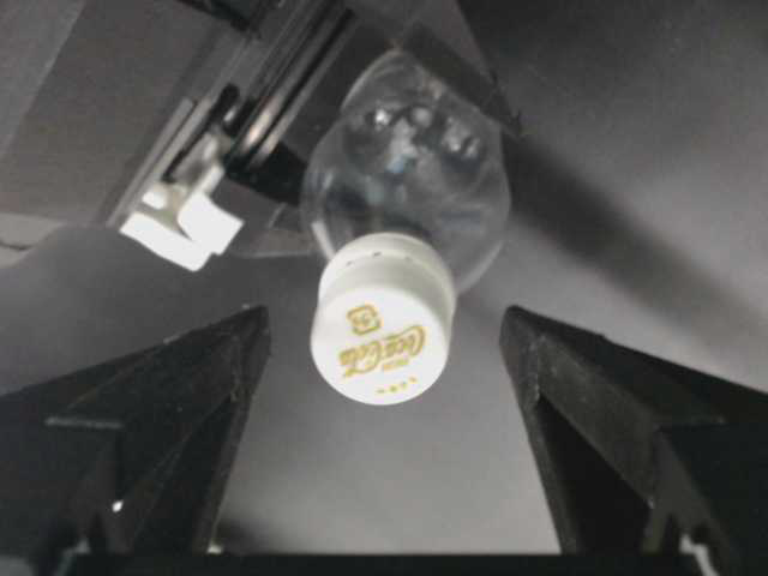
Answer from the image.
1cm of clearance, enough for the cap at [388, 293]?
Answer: no
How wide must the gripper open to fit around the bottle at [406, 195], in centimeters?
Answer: approx. 5.9cm
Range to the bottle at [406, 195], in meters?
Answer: approx. 0.217m
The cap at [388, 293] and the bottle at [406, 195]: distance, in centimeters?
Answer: approx. 6.1cm
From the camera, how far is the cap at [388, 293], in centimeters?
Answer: approx. 16.3cm
